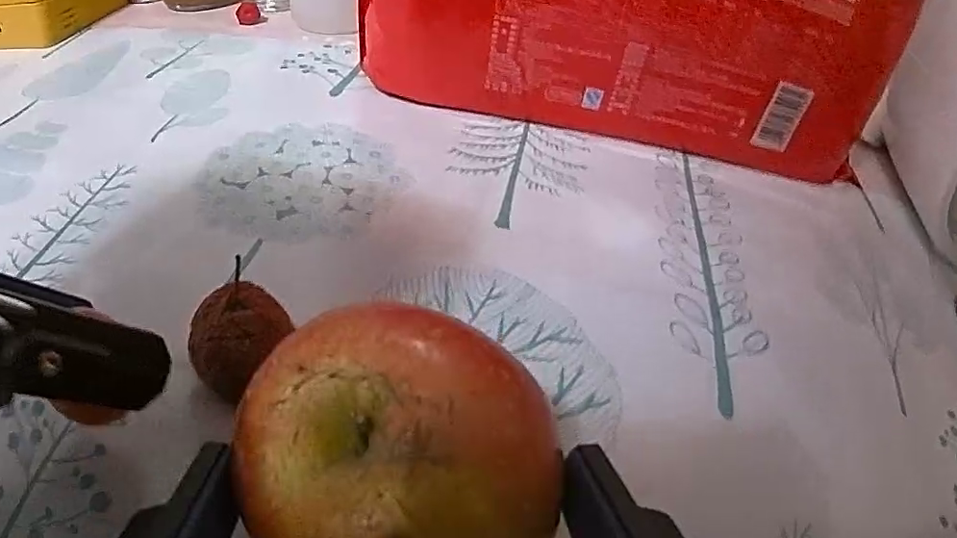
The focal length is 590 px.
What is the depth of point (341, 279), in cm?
19.6
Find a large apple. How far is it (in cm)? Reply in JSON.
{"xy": [396, 448], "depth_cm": 9.1}
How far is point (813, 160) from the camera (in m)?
0.255
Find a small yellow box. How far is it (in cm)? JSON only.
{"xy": [38, 1], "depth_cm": 32.6}
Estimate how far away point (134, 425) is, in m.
0.152
